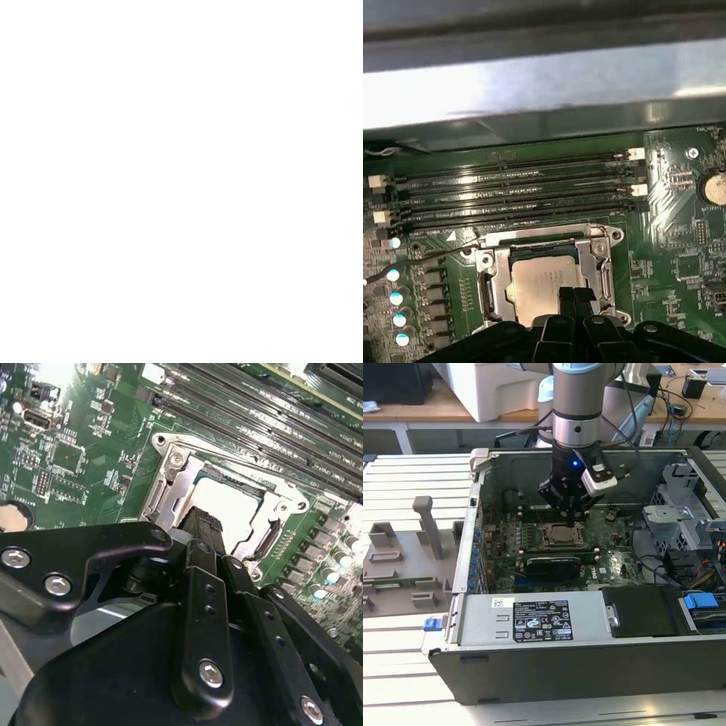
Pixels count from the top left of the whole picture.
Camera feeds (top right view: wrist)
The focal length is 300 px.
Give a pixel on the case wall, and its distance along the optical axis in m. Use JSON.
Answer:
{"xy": [540, 84], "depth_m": 0.036}

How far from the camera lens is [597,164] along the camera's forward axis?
0.609 ft

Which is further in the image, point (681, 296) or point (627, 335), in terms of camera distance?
point (681, 296)

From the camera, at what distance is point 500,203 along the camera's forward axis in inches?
7.40

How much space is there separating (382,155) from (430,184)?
0.102 feet

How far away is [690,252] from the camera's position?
7.49 inches

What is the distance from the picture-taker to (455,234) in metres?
0.191

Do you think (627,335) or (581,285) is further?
(581,285)

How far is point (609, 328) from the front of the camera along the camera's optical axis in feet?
0.340

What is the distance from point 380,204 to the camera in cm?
17.6

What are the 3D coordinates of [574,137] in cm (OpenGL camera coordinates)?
(1.9, 2.6, -18.1)

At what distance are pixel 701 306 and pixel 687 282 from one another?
2.0 cm

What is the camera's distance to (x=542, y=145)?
186 mm

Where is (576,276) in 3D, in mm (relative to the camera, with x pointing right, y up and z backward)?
(20, -59, -184)

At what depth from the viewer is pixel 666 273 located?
19.1 centimetres

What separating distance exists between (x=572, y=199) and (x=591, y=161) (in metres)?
0.026

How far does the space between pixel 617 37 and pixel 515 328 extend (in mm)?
94

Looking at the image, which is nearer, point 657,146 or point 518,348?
point 518,348
